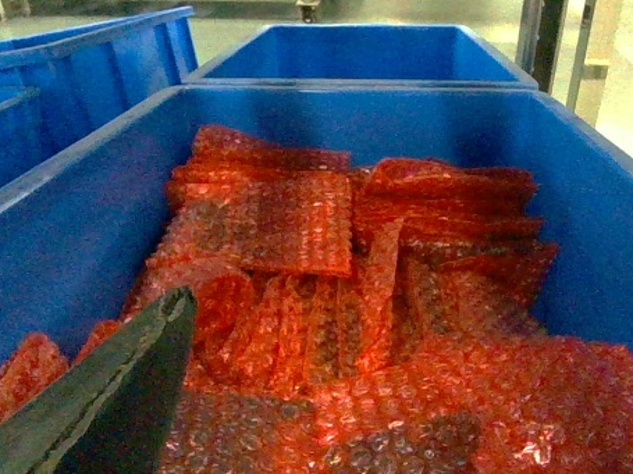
Operator: How far in front of the end effector tip, along its axis, is the large blue bin near (68, 234)? Tell me briefly.
Robot: I'd say 0.183 metres.
Operator: In which lateral direction, left or right, does the large blue bin near (68, 234) sit relative to the gripper? Tell me briefly.
Robot: Easy: left.
